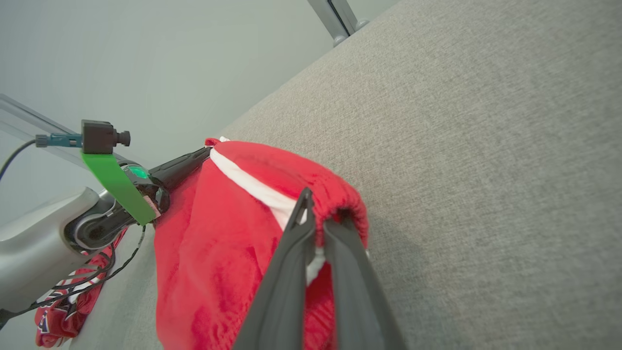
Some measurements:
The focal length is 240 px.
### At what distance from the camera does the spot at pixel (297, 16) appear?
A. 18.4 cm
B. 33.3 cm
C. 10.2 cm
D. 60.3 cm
D. 60.3 cm

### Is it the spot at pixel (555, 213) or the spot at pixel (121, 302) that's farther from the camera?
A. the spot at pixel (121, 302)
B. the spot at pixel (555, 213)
A. the spot at pixel (121, 302)

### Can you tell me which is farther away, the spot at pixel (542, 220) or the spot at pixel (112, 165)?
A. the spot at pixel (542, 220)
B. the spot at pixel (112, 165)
B. the spot at pixel (112, 165)

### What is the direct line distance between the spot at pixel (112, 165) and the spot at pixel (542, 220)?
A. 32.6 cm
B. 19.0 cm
A. 32.6 cm

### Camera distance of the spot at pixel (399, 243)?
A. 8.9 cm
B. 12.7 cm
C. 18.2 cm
B. 12.7 cm

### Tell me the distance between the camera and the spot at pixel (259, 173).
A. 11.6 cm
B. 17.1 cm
B. 17.1 cm

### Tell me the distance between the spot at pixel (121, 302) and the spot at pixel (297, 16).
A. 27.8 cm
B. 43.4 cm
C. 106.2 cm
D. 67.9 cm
D. 67.9 cm

